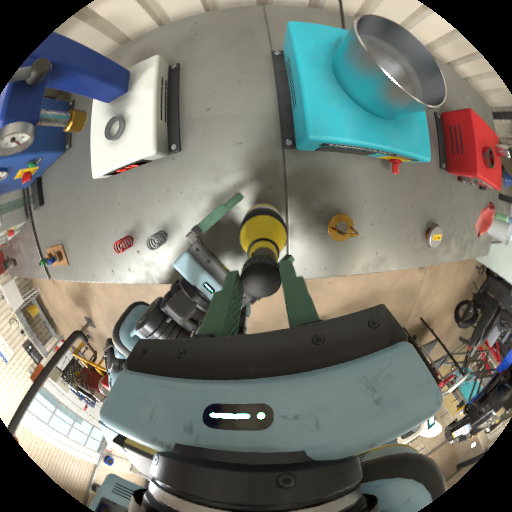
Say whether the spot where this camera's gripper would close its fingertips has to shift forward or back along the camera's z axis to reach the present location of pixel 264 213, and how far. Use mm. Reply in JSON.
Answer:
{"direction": "forward", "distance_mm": 78}

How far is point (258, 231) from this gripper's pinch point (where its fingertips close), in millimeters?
68

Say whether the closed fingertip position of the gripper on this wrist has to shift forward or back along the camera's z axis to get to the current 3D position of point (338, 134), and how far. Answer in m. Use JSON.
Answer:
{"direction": "forward", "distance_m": 0.034}

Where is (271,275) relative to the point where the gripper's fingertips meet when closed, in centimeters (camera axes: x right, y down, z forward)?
(0.8, -0.1, -0.9)

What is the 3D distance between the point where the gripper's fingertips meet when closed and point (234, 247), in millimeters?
216

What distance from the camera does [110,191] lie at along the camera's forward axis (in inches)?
12.34

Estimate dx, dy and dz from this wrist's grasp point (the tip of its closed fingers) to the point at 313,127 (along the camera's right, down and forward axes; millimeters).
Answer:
(69, -181, 33)

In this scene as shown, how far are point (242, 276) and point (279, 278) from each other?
0.029 m

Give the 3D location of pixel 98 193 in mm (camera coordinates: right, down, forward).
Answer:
(-390, -155, 314)

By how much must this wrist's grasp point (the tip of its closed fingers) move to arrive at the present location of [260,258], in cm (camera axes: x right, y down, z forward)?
(0.0, -1.5, -0.7)

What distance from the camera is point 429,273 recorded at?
1313mm

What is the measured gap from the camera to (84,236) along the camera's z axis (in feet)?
1.179

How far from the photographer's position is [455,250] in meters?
0.335

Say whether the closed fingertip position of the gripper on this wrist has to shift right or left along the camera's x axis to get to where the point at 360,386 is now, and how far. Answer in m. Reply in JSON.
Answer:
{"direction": "right", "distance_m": 0.023}

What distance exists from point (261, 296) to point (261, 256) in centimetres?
3.4

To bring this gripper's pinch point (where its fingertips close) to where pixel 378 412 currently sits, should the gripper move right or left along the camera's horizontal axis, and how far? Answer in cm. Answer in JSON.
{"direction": "right", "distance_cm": 2.5}

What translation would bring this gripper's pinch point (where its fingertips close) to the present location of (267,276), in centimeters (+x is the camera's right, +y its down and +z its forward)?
(0.5, -0.1, -0.8)

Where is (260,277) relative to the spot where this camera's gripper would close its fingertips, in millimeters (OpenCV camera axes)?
(0, 0, -8)

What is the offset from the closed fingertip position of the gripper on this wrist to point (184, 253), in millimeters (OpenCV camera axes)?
(-94, -20, 66)

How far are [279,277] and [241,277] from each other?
30 mm
